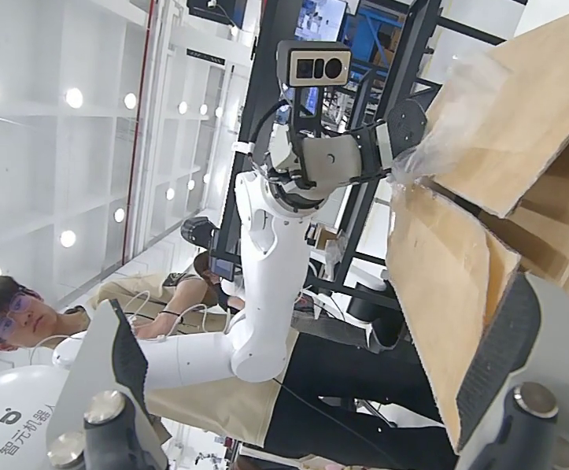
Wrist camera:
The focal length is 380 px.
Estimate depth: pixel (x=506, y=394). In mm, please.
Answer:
approx. 70 mm
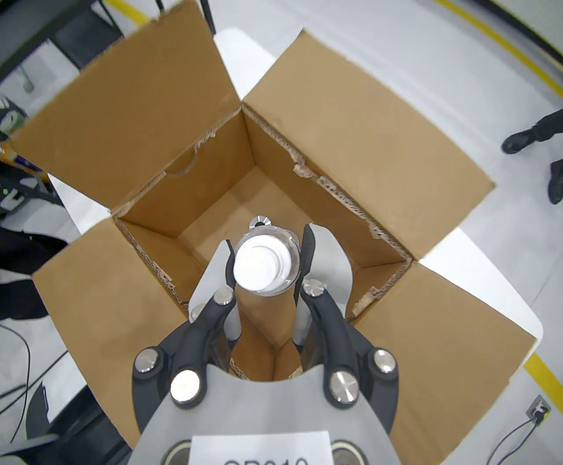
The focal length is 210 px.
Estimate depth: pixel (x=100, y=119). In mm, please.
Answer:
approx. 195 mm
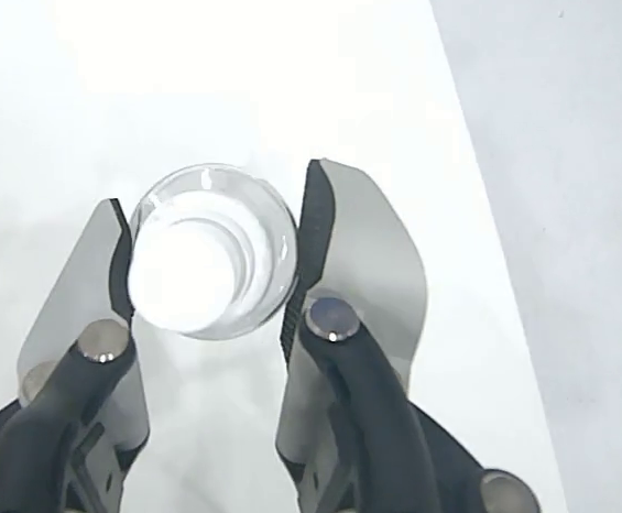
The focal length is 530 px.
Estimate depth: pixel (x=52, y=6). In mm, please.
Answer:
approx. 212 mm
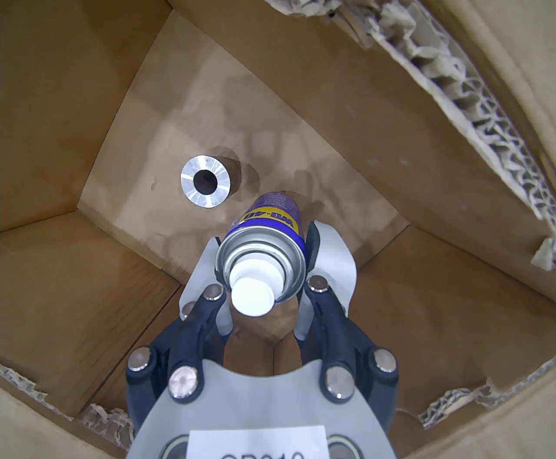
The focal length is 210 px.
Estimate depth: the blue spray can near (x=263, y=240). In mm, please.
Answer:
approx. 95 mm
